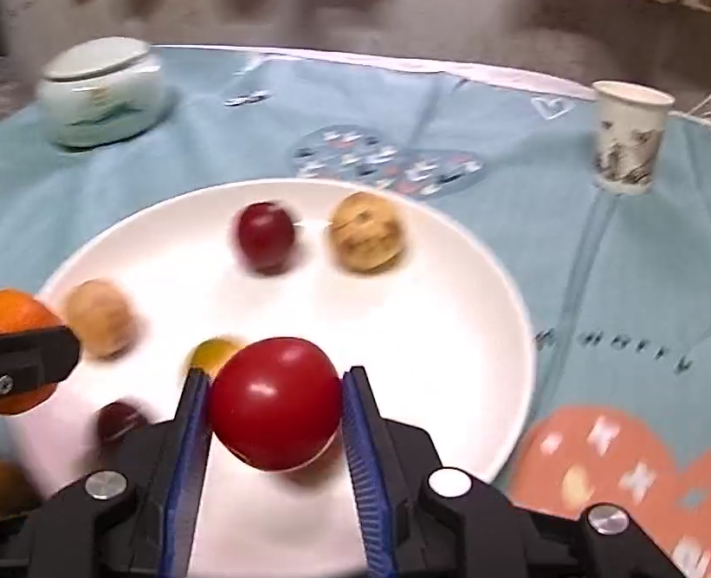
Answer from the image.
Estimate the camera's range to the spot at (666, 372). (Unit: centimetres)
Its depth is about 26 centimetres.

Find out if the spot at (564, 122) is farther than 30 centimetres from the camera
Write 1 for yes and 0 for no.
1

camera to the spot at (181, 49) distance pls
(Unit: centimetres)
I'd say 67 centimetres.

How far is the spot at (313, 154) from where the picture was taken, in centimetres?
Maybe 45 centimetres.

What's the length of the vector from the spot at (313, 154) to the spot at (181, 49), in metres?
Roughly 0.38 metres.

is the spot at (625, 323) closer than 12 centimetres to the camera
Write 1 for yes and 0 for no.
0

